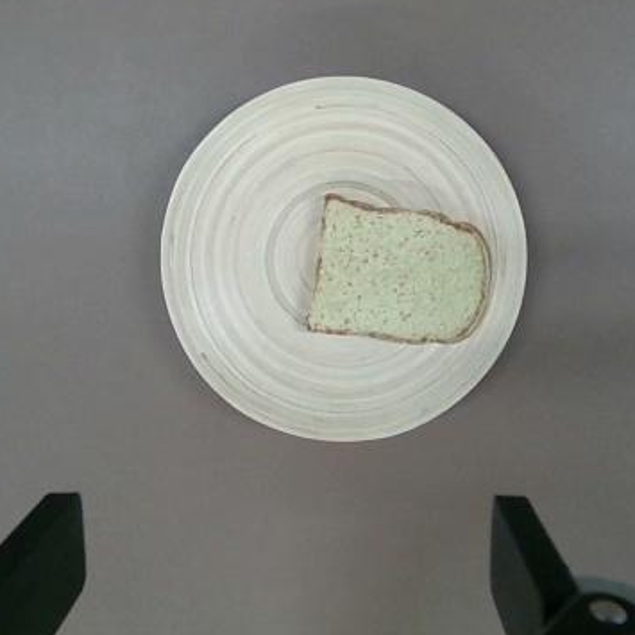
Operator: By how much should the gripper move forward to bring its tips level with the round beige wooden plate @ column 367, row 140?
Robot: 42.4 cm
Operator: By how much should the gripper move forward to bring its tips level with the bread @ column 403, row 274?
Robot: 41.7 cm
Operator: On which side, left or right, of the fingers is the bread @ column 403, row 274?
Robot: Right
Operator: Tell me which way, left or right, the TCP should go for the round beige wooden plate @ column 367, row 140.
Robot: Right
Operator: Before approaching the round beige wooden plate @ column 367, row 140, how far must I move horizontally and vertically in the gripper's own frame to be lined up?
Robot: Right by 4.0 cm, up by 13.6 cm
